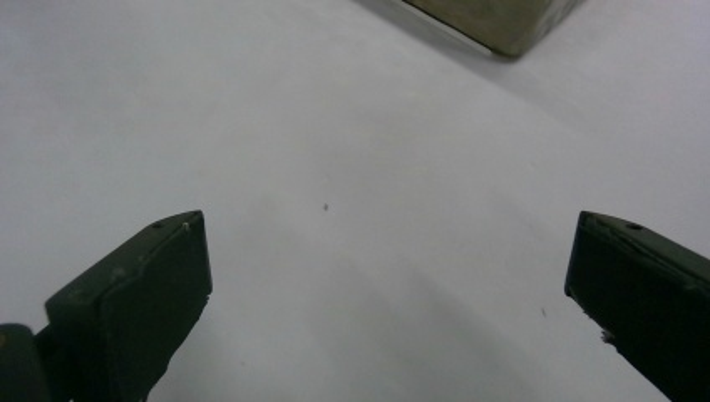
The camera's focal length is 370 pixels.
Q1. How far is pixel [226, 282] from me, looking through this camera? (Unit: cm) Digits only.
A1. 13.4

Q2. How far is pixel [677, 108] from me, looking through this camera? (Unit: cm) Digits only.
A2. 18.8

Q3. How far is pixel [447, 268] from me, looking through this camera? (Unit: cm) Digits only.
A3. 14.0

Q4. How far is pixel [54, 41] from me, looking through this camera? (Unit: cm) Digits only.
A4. 19.7

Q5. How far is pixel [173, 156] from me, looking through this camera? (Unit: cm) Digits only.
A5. 16.1

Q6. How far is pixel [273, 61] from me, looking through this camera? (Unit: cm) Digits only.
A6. 19.4

